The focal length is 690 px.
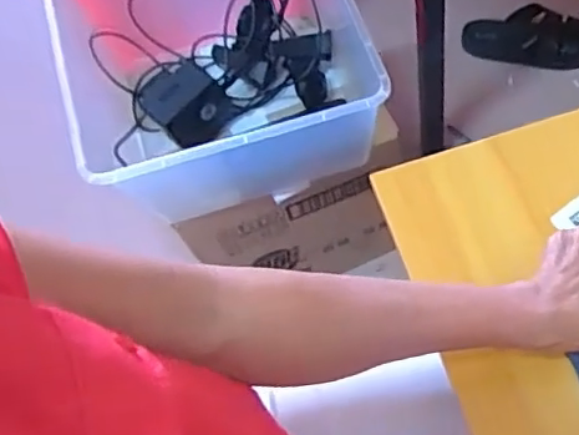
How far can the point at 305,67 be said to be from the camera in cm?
86.5

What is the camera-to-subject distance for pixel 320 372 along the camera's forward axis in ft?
1.326

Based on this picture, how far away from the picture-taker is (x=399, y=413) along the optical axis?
0.530 metres

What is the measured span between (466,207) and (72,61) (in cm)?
52.0

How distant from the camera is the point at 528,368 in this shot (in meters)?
0.498

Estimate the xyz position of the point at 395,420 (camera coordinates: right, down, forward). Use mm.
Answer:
(83, 159, 531)

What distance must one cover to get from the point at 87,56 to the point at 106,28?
59mm

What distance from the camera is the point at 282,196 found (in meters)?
0.834

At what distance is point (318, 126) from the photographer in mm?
692

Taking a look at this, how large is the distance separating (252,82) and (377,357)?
0.541 m

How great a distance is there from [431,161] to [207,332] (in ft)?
0.892

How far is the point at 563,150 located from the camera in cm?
54.6

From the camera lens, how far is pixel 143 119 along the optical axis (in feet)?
2.827

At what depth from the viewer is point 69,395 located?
26.8 centimetres

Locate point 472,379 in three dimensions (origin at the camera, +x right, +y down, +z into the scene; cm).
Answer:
(14.3, 12.8, 52.4)

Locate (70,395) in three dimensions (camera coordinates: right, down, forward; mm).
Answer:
(-74, 63, 268)

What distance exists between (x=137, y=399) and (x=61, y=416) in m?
0.030
